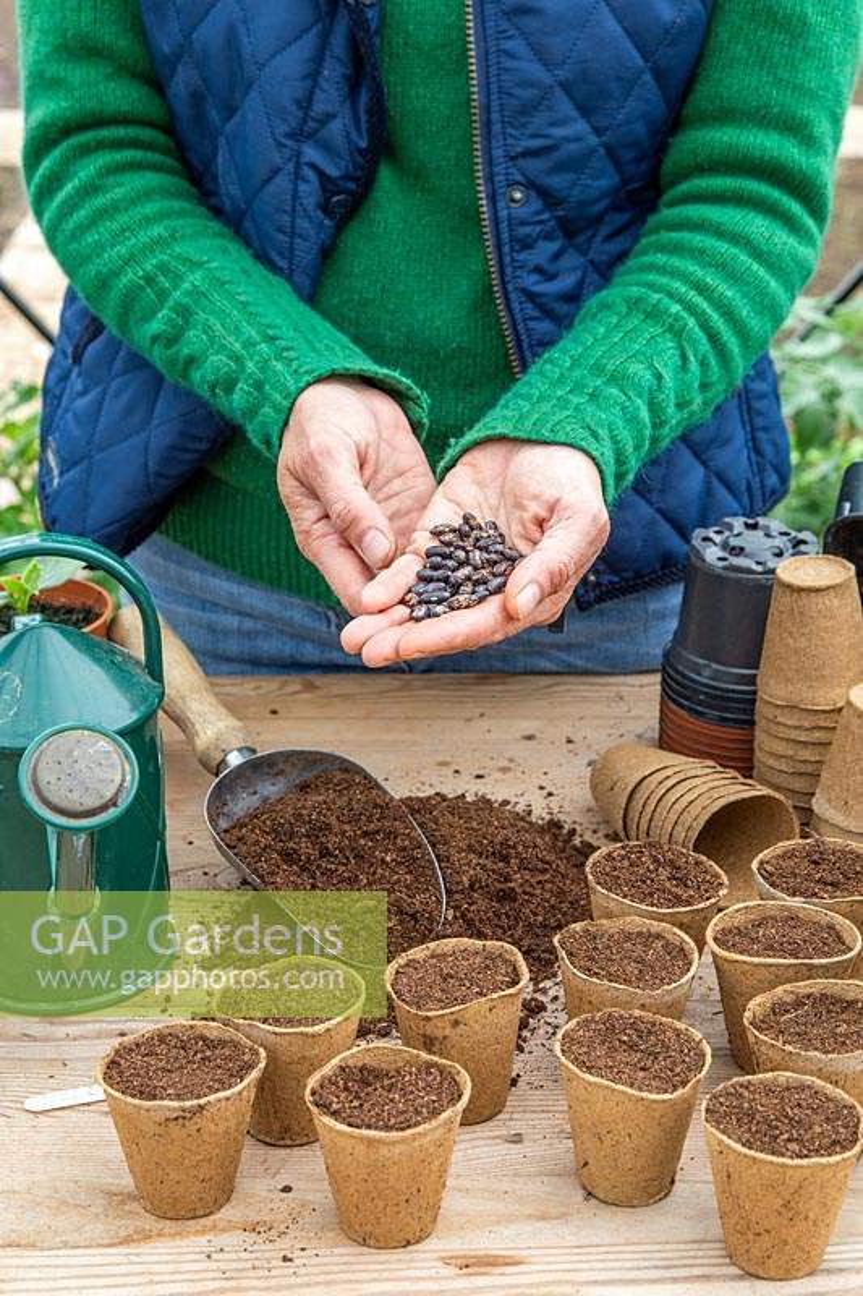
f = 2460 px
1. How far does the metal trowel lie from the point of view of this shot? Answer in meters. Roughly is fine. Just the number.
1.3
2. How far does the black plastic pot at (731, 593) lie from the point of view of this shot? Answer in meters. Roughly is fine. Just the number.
1.3
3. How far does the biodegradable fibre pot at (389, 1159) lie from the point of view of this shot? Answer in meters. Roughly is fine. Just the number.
1.1
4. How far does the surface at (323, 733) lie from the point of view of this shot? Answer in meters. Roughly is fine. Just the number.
1.4
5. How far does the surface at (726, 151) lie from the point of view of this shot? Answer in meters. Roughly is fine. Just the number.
1.4
